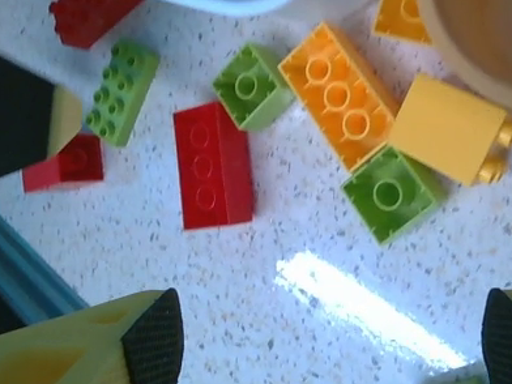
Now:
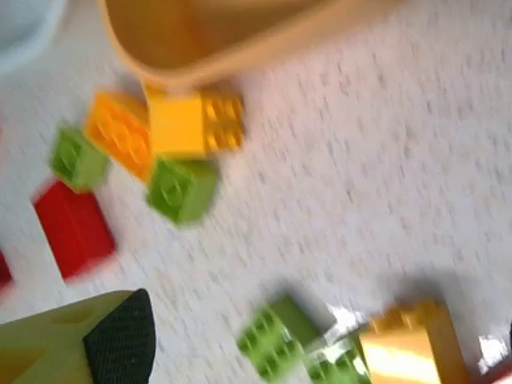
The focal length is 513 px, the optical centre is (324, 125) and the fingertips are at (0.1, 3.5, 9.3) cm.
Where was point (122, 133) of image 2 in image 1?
[338, 90]
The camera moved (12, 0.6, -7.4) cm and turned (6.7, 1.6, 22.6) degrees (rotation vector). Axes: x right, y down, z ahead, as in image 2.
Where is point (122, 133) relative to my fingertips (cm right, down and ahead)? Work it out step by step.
Same point in image 1: (338, 90)
Lens distortion: small
With the camera's turn undone = (338, 90) rotated by (-6.7, -1.6, -22.6) degrees = (321, 149)
Parallax in x = 321 - 122 = 199 px
Pixels from centre = 321 - 324 = -3 px
Depth = (focal length * move right - pixels from centre * move ahead) / parallax = (513 * 12 - (-3) * (-7.4)) / 199 = (6156 - 22.2) / 199 = 6133.8 / 199 = 30.8 cm
Right of the camera = (x - centre x) * depth / focal length = (122 - 324) * 30.8 / 513 = -12.1 cm
Down from the camera = (y - centre y) * depth / focal length = (133 - 125) * 30.8 / 513 = 0.5 cm
Offset = (right, down, depth) - fingertips = (-12.1, 0.5, 30.8) - (0.1, 3.5, 9.3) = (-12.2, -3.0, 21.5) cm
Between the fingers? no
